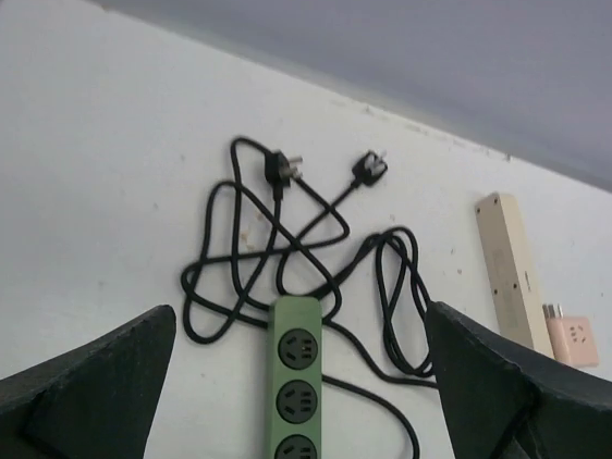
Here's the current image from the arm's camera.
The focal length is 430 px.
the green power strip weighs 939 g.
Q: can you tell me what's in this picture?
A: a green power strip, tangled black cables with two black plugs, a long cream bar and a pink charger-like block lie on a white surface, with dark gripper fingers at the bottom corners.
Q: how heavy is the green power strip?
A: the green power strip weighs 939 g.
Q: How far is it from the spot at pixel (x=485, y=14) over to the strip at pixel (x=294, y=410)? [meters] No need to be exact.
A: 0.46
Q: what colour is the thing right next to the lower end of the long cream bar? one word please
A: pink
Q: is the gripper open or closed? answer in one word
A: open
